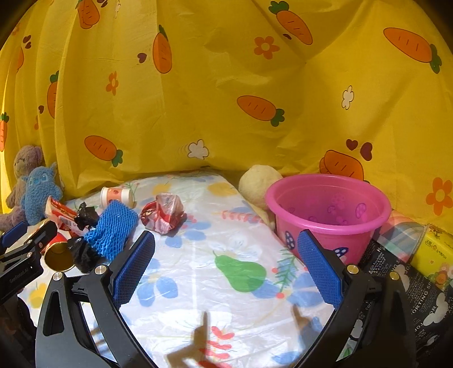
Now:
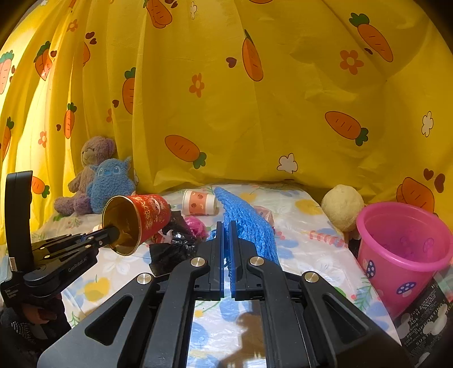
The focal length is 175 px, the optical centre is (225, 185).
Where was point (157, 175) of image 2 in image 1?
[80, 177]
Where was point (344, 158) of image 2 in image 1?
[260, 139]
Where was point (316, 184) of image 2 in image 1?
[231, 168]
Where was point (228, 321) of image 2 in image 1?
[145, 306]
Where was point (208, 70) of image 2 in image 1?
[122, 68]
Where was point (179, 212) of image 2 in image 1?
[92, 208]
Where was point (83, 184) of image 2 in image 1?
[18, 197]
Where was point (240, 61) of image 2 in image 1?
[150, 55]
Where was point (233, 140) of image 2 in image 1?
[144, 134]
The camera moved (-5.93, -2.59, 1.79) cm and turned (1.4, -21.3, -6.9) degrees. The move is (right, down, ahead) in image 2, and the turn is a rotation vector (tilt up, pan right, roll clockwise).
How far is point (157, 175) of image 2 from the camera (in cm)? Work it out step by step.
Same point in image 1: (80, 177)
Lens distortion: too large to triangulate
Depth ≈ 57.5 cm
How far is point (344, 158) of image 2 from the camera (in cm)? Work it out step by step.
Same point in image 1: (260, 139)
Lens distortion: too large to triangulate
Depth ≈ 49.3 cm
